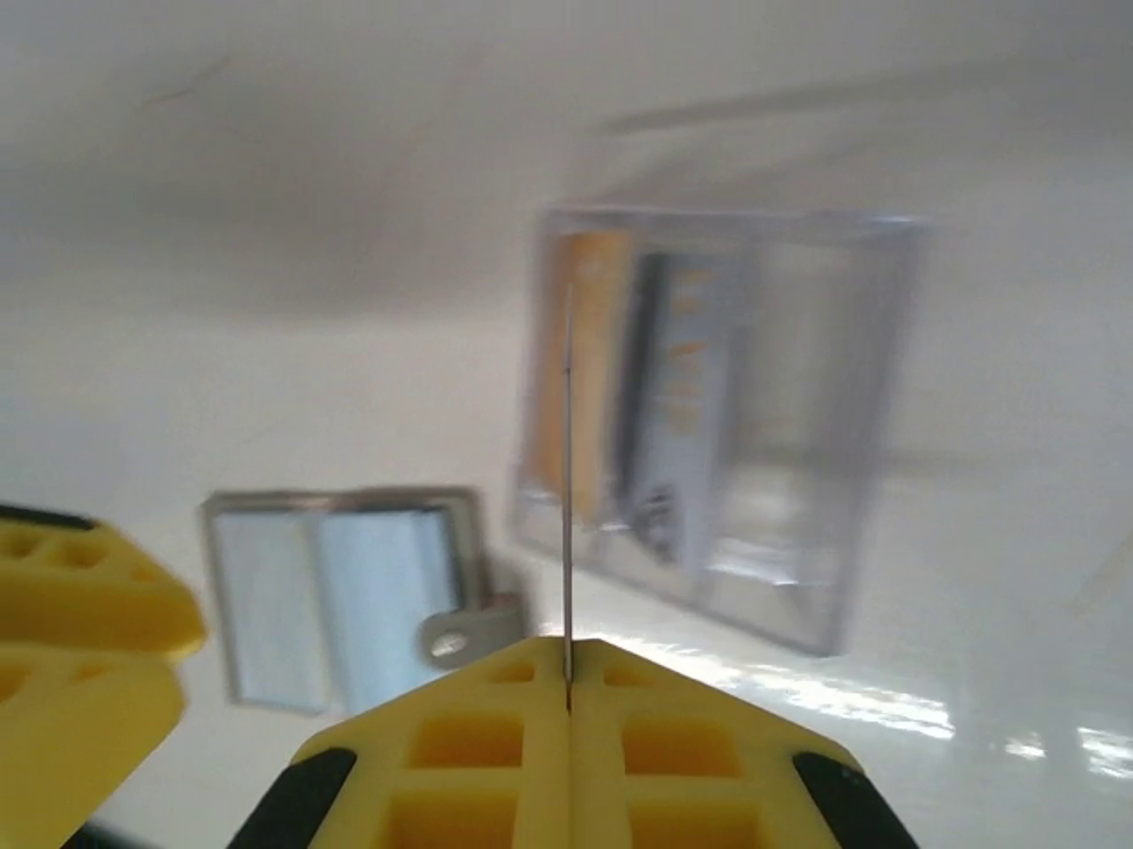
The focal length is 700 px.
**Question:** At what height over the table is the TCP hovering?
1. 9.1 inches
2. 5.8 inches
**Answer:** 2

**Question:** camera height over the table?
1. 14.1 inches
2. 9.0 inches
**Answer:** 2

